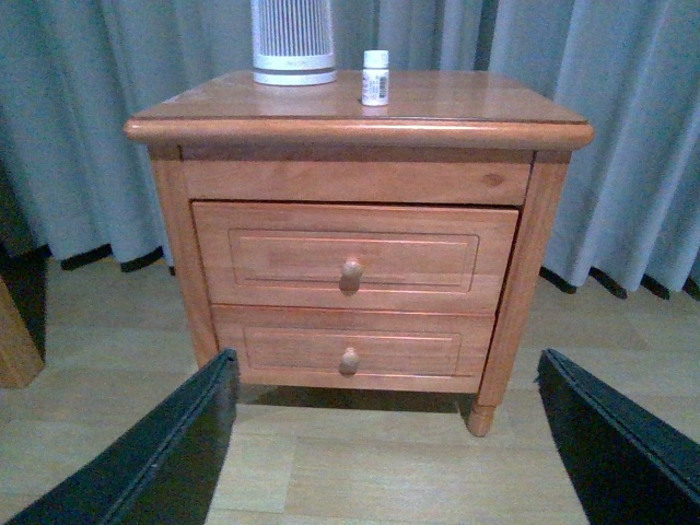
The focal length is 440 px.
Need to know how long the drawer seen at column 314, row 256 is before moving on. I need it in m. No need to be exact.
around 0.37 metres
